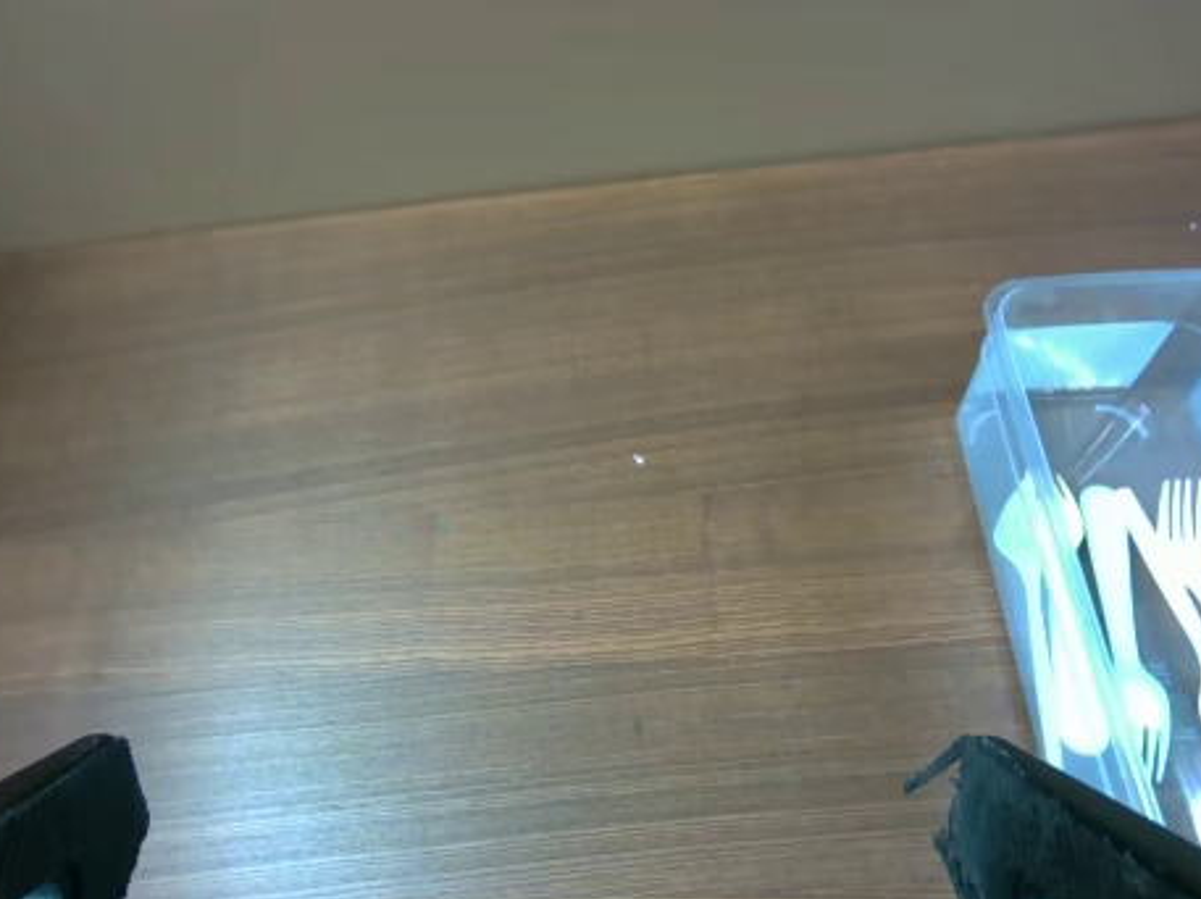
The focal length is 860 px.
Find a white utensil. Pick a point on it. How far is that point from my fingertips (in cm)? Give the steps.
Where the fingertips would meet: at (541, 777), depth: about 9.5 cm
White utensil: at (1141, 695), depth: about 41.8 cm
Ahead = object depth - fingertip depth = 41.8 - 9.5 = 32.3 cm
Right of the fingertips: about 29.4 cm
Down from the fingertips: about 7.5 cm
Distance = sqrt(ahead^2 + right^2 + down^2) = sqrt(32.3^2 + 29.4^2 + 7.5^2) = 44.3 cm
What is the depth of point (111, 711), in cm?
49.0
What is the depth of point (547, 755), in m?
0.447
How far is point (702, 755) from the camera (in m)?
0.437
